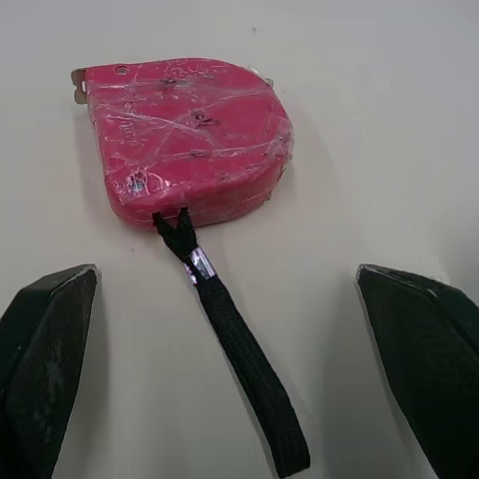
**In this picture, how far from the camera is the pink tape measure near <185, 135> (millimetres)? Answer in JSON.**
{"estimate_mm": 105}

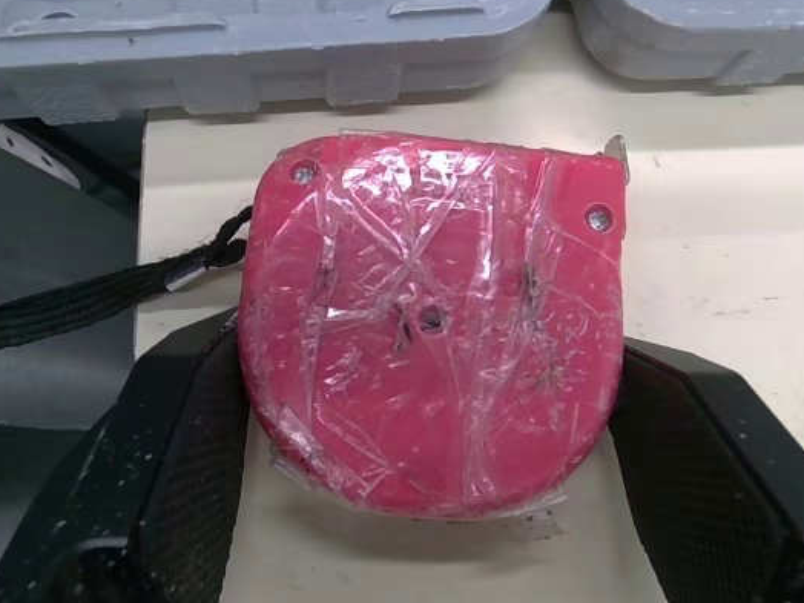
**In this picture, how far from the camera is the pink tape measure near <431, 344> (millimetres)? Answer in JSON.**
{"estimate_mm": 83}

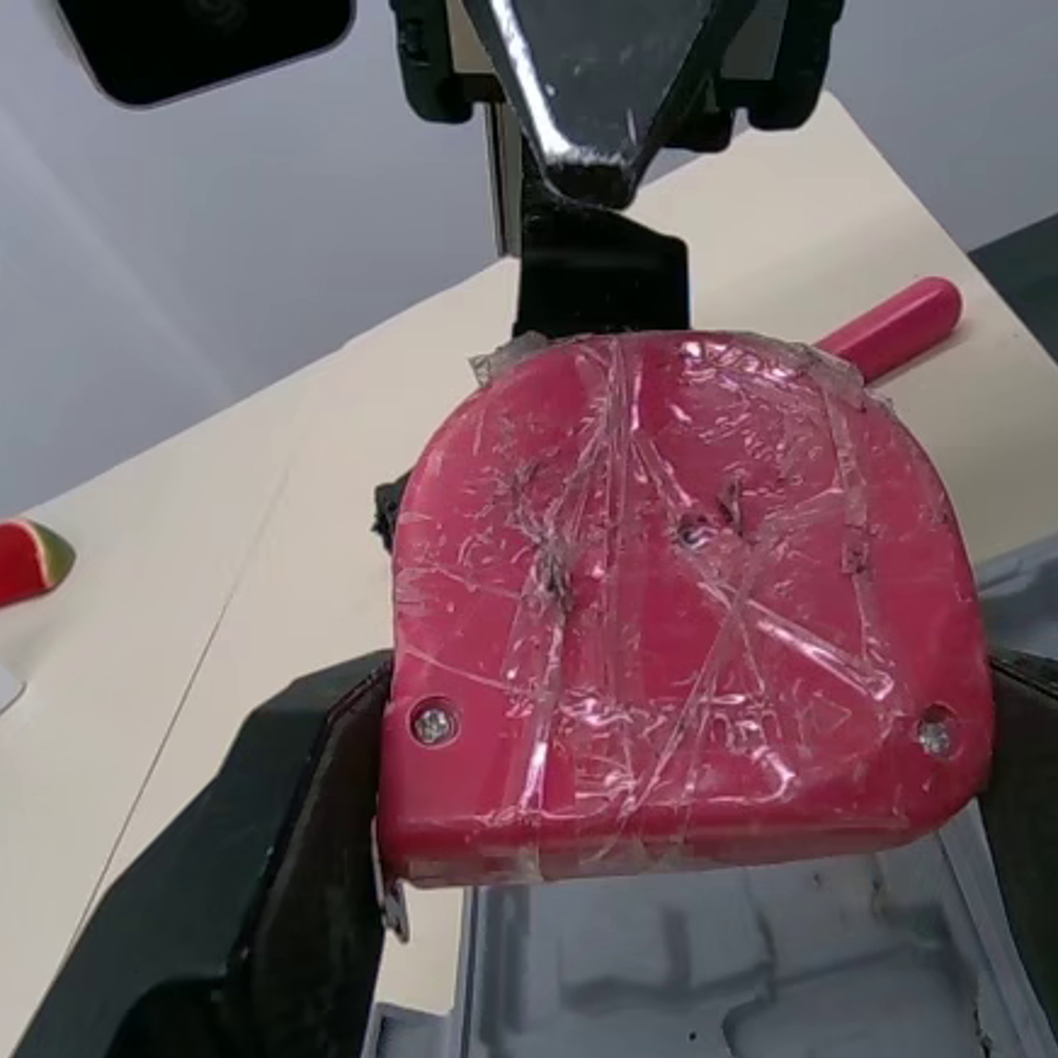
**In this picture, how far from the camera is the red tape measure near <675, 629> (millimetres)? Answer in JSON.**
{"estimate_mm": 88}

